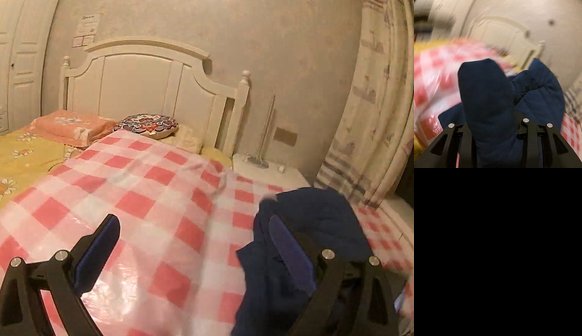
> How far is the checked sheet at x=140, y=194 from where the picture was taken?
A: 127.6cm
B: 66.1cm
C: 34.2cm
C
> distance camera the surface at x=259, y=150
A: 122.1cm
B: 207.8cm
A
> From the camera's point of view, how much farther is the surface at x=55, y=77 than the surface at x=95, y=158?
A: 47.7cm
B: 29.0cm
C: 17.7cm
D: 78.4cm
D
